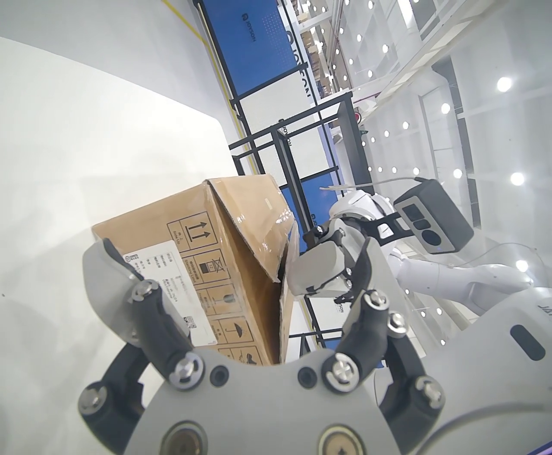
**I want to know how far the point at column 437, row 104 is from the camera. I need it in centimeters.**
It's roughly 382 centimeters from the lens.

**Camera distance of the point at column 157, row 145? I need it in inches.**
14 inches or so.

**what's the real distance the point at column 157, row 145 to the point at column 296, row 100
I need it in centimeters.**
287 centimeters or so.

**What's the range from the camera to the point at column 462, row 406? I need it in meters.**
0.28 meters, roughly.

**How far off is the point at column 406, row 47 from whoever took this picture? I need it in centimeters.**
Somewhere near 352 centimeters.

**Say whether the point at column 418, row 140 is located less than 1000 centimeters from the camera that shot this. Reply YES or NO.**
YES

